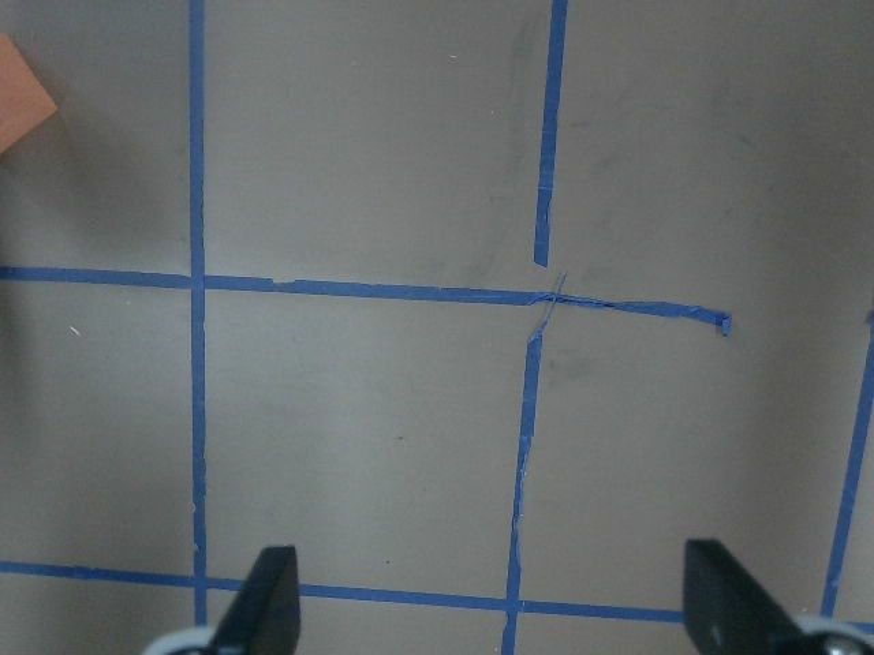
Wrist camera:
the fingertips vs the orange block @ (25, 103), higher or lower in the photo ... lower
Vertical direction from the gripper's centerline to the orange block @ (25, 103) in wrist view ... up
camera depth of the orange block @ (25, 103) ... 413 millimeters
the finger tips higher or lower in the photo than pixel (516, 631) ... higher
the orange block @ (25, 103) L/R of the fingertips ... left
